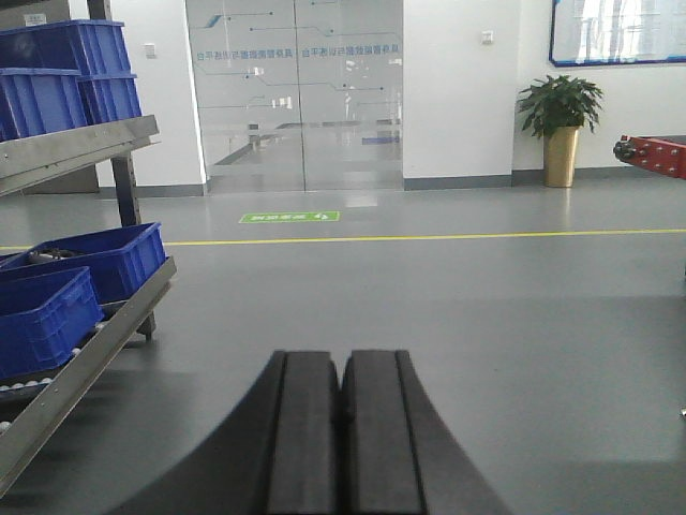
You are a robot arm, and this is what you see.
Which is at less depth: the surface at (534, 479) or the surface at (602, 269)?
A: the surface at (602, 269)
B: the surface at (534, 479)
-> B
From this vantage point, how far off is the surface at (75, 57)?
A: 1.6 m
B: 8.9 m
C: 2.8 m
D: 5.0 m
-> A
Range to the surface at (498, 269)?
A: 2.9 m
B: 5.9 m
C: 12.1 m
D: 24.8 m
-> A
